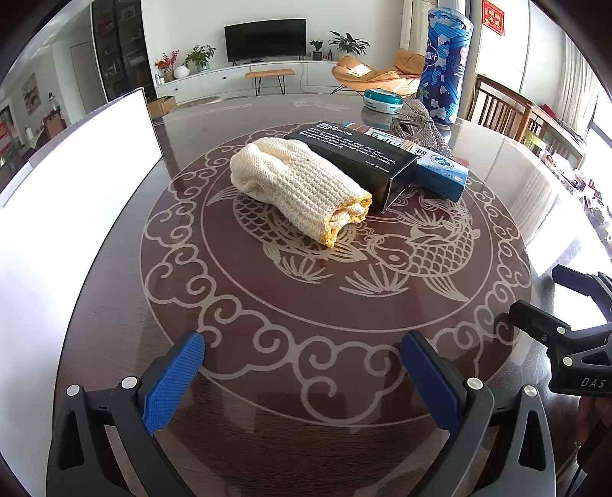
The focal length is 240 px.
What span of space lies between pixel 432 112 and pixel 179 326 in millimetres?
478

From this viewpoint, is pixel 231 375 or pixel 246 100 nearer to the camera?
pixel 231 375

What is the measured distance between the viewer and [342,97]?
1.265 feet

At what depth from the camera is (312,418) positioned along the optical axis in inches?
3.67

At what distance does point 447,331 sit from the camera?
0.116 metres

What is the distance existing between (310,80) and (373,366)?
2797mm

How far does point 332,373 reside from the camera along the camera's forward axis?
0.106 m

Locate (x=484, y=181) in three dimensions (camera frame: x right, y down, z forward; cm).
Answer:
(23.5, -10.6, 21.7)

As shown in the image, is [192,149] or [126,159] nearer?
[126,159]

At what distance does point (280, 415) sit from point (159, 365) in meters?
0.059

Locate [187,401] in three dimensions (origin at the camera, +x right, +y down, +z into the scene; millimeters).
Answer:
(-57, 69, 96)

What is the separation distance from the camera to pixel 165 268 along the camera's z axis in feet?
0.472

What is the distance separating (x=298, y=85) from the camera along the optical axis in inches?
80.15

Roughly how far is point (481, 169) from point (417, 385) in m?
0.314

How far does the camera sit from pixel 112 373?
0.323 feet

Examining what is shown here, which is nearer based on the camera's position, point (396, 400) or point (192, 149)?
point (396, 400)

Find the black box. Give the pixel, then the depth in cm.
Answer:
(356, 161), 15.4 cm

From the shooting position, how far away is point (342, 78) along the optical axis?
4.435ft
